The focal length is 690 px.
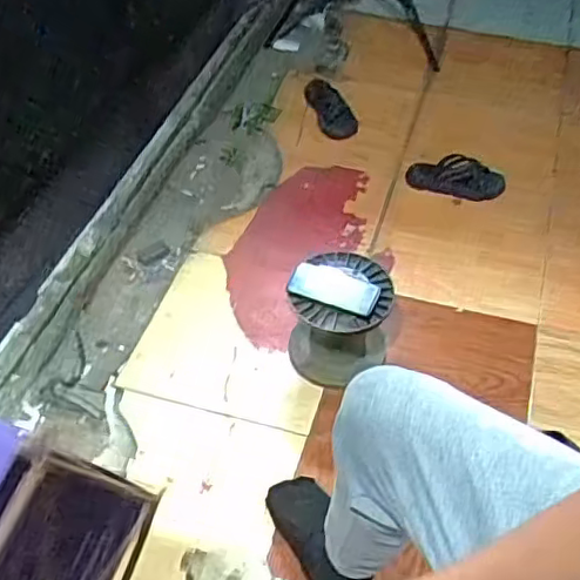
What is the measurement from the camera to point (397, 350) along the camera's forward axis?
4.635 feet

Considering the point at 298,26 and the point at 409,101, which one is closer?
the point at 409,101

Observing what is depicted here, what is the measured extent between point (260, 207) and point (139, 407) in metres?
0.635

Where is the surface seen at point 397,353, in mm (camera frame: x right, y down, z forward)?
(221, 132, 1411)

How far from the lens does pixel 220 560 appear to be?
43.87 inches

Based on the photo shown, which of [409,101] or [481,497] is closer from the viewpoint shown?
[481,497]

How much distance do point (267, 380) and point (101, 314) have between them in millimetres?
407

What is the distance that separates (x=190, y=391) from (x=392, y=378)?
702mm

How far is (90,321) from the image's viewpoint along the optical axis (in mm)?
1490

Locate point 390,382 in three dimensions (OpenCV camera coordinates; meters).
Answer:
(0.107, 0.098, 0.726)

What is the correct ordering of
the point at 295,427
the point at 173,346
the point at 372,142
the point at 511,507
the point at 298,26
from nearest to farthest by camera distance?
1. the point at 511,507
2. the point at 295,427
3. the point at 173,346
4. the point at 372,142
5. the point at 298,26

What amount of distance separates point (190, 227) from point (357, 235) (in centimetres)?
39.6

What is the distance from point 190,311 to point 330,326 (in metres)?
0.383

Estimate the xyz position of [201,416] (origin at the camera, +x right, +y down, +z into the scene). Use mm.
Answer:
(-168, 239, 1315)

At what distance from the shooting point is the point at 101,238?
1595 mm

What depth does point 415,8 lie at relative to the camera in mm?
2203

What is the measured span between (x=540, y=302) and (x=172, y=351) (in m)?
0.780

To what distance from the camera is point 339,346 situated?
1.380 metres

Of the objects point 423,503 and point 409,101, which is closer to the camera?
point 423,503

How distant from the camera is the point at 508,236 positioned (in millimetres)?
1568

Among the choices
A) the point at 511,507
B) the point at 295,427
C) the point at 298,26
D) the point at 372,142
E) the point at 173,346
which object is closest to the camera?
the point at 511,507

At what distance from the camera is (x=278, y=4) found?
6.825 ft

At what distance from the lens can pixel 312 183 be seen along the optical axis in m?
1.772
